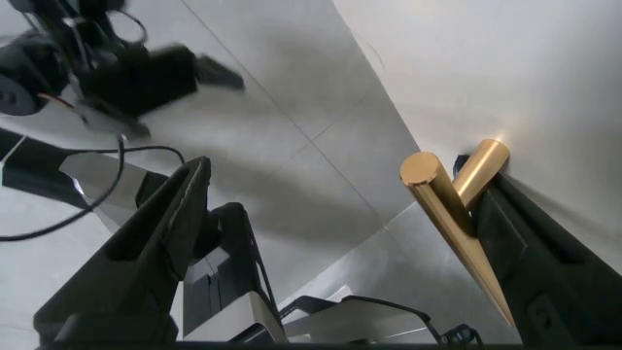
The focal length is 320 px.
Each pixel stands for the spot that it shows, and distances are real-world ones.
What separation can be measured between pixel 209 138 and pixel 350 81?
304mm

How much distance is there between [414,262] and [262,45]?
2.080 feet

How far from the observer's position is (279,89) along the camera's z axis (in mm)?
608

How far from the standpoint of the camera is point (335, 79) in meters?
0.620

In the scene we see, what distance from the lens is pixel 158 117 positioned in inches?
23.44

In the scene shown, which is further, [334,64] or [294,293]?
[294,293]

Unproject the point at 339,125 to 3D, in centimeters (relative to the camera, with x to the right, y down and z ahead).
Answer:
(6.6, -10.3, 69.3)

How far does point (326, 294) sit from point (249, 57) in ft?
2.290

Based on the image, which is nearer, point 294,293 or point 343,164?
point 343,164

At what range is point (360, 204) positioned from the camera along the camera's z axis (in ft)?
2.795

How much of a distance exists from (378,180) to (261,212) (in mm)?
307

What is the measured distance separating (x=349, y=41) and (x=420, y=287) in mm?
593

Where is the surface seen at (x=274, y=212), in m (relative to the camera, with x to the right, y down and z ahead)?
(-0.087, 0.100, 0.798)

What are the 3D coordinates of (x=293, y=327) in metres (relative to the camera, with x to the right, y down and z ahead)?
(-0.035, 0.353, 0.719)

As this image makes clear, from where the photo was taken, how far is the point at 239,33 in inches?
21.03

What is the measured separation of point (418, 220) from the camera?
87.6cm

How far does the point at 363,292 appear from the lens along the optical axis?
86.4 centimetres

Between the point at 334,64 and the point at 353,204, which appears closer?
the point at 334,64

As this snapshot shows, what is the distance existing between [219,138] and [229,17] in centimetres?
22.9

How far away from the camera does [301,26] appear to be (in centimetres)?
55.2

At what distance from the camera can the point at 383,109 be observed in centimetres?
69.5
